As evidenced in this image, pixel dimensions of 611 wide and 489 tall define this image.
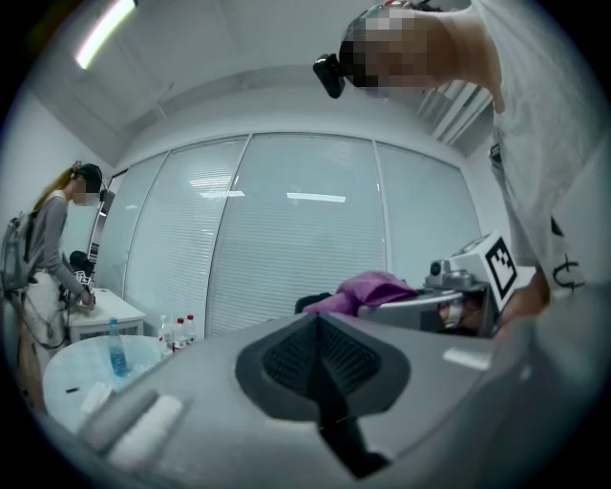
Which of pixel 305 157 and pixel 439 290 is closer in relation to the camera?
pixel 439 290

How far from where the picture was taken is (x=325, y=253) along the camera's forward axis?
880 mm

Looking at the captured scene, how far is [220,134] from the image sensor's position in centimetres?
115.7

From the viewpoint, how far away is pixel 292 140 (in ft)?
3.672

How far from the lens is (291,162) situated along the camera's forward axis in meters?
1.053

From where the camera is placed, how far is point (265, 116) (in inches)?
47.52

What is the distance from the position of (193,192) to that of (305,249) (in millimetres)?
1082

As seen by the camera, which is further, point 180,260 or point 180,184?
point 180,184

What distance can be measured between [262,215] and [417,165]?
145.3 cm

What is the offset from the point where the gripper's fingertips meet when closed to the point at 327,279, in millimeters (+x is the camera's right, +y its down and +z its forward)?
(102, 167, 733)

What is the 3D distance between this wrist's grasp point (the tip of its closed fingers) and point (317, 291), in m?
0.752

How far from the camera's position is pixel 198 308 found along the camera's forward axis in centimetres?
76.9

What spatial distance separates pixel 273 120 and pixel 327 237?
1327 mm

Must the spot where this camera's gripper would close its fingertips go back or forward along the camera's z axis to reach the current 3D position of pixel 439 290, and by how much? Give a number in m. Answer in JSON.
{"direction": "forward", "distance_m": 0.026}

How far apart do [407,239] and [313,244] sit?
0.667 m

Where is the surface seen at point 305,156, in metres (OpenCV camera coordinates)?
(-0.030, -0.705, 1.070)

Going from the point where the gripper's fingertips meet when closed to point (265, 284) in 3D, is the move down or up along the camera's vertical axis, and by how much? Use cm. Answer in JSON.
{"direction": "down", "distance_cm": 19.8}

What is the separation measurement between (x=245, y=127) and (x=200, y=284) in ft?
4.921

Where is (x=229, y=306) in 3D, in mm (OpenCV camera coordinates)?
(-501, 399, 793)

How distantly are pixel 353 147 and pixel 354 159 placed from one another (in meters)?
0.160

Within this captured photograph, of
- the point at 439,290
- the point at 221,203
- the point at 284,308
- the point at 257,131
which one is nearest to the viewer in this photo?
the point at 439,290

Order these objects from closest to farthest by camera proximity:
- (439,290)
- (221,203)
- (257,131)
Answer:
(439,290) < (221,203) < (257,131)

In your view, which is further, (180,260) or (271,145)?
(271,145)

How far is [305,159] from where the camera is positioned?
1062 mm

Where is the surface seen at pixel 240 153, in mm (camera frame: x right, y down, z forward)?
(-618, -796, 1089)

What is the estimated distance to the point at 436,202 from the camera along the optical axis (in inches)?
38.63

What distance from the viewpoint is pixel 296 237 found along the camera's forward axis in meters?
0.904
